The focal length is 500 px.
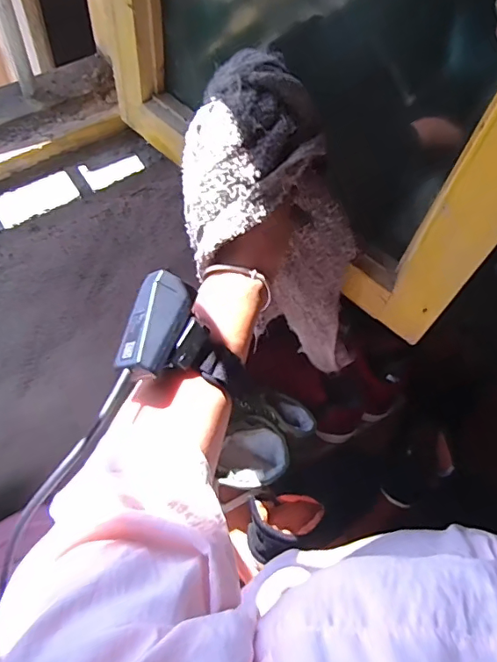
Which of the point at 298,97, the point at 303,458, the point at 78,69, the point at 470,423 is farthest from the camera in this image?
the point at 470,423

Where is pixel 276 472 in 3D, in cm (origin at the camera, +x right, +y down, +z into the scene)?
(4.1, 21.1, 73.7)

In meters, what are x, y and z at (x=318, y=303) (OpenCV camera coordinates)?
(0.063, -0.025, 0.444)

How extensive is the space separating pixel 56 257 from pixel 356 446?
0.547m

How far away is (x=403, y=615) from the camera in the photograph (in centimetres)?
19.8

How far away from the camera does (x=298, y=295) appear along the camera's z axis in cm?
45.9

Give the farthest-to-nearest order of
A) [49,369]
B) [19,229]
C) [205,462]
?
[49,369] → [19,229] → [205,462]

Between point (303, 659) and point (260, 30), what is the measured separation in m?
0.763

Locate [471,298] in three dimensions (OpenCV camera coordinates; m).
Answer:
(0.405, -0.058, 0.898)

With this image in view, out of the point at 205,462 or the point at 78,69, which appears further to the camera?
the point at 78,69

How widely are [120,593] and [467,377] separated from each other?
0.845m

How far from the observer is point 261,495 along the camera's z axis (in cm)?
78.0

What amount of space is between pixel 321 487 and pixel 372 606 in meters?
0.592

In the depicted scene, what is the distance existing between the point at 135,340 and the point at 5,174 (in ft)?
1.027

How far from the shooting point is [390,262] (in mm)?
411

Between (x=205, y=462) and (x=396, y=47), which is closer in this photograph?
(x=205, y=462)

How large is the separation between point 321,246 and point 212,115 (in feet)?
0.413

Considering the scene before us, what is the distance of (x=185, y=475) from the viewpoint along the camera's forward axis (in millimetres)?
296

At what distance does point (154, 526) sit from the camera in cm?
25.0

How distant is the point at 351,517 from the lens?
776 millimetres

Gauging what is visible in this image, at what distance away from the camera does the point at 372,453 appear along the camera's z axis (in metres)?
0.818

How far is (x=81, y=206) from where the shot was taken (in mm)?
523

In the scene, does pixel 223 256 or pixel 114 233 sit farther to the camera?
pixel 114 233
